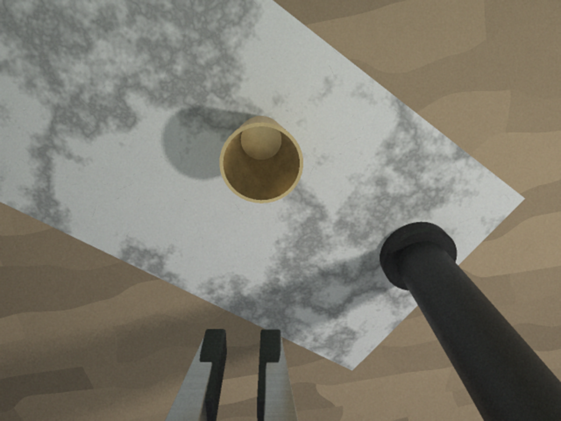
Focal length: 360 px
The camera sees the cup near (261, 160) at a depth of 15.1 in.
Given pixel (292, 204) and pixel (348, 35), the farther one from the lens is pixel (292, 204).
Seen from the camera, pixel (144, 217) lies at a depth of 16.2 in.
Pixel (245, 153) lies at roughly 15.0 in from the camera.
